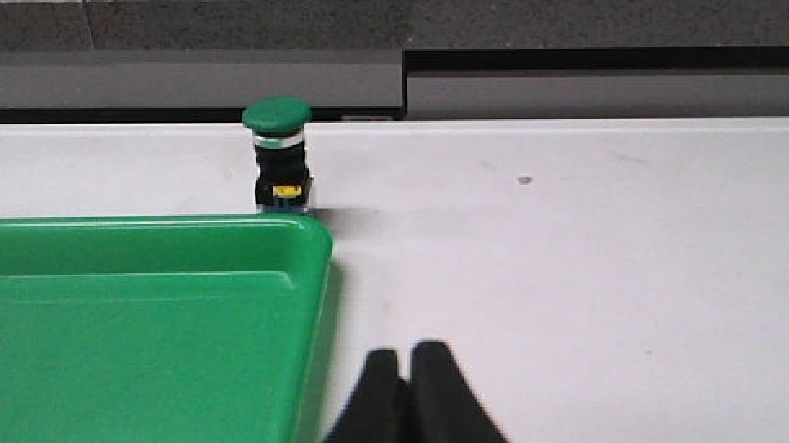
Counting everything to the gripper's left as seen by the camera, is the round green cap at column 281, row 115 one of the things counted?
Yes
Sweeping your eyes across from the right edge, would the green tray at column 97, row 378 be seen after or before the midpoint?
After
